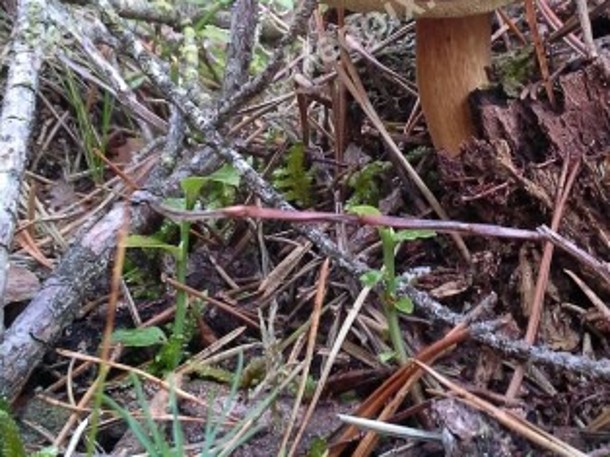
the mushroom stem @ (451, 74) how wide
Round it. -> Roughly 2cm
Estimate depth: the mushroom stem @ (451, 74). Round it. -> Roughly 33cm
